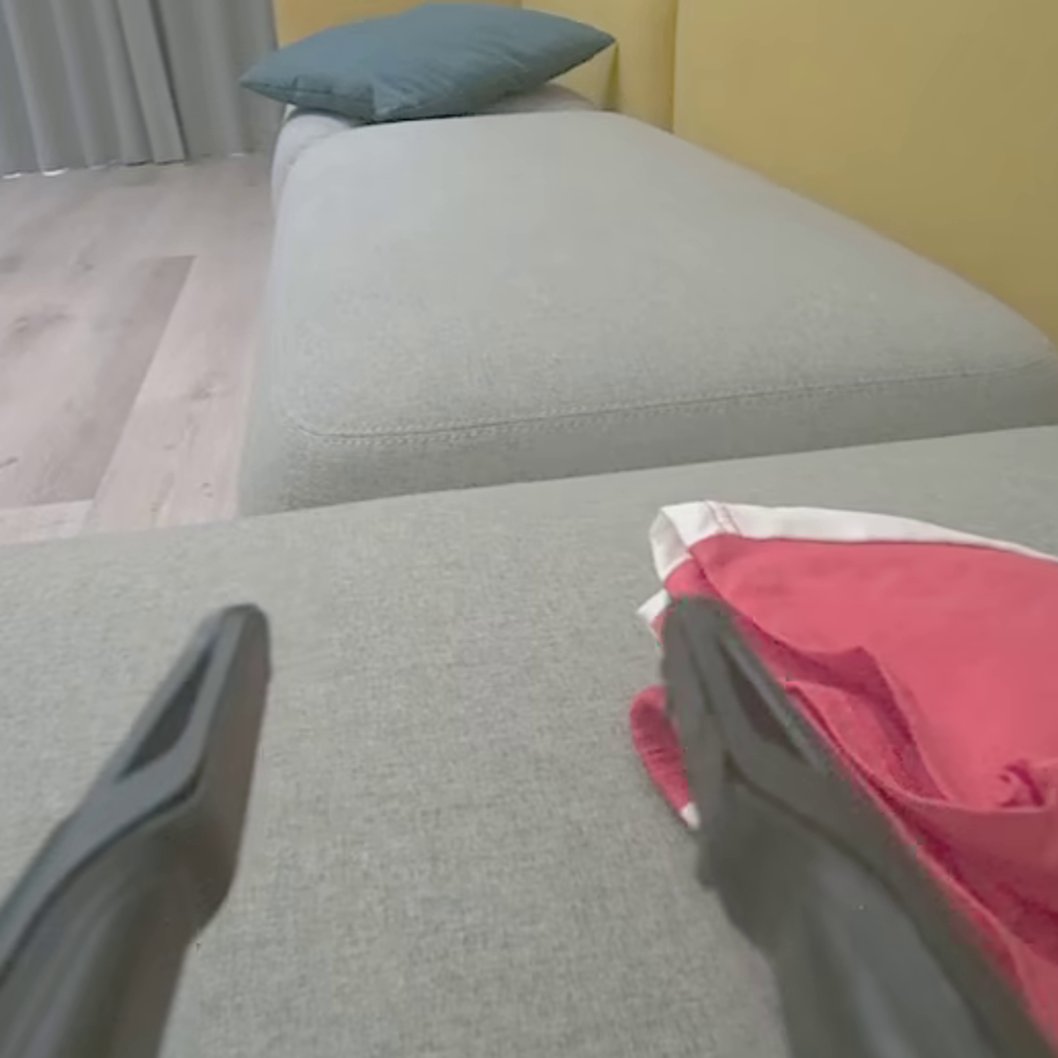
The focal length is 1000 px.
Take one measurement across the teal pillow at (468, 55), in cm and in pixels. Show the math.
True size ≈ 65.0 cm
Endpoints: (242, 81), (610, 40)
Size in pixels = √((610 - 242)² + (81 - 40)²) = 370 px
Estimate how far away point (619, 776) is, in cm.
27.6
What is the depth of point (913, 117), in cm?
87.9
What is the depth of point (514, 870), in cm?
25.2
